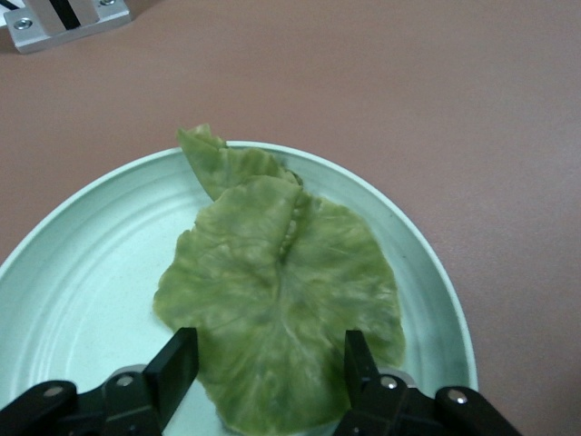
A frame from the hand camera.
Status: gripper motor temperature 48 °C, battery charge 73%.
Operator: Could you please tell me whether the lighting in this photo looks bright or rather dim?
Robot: The lighting looks rather dim, though the main objects are still clear to see.
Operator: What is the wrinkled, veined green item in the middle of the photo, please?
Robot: A leaf, resembling lettuce or cabbage
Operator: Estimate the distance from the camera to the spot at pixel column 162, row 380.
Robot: 11.8 centimetres
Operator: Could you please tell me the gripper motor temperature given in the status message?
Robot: The gripper motor temperature is 48 °C.
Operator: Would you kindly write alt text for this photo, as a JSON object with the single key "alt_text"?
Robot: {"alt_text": "A wrinkled green leaf on a pale mint plate, with black gripper fingers at the bottom edge and a brownish surface behind."}
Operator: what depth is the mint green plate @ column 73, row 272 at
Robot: 16.4 centimetres
